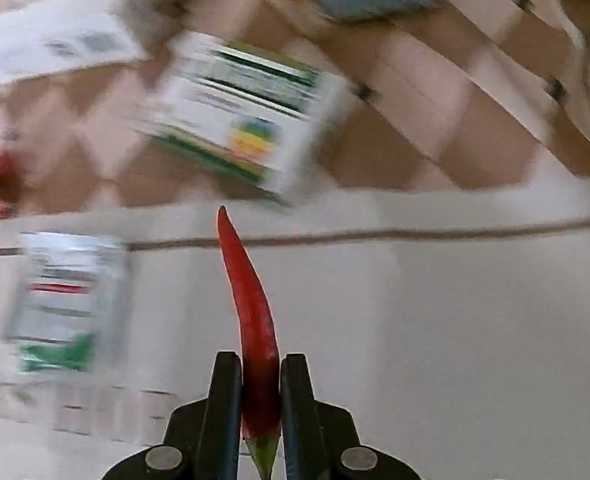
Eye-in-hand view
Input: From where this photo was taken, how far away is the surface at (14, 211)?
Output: 25.4 cm
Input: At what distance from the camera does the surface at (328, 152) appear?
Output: 23.6 cm
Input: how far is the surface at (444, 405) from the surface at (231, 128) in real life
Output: 16.4 cm
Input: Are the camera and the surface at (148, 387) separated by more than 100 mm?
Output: yep
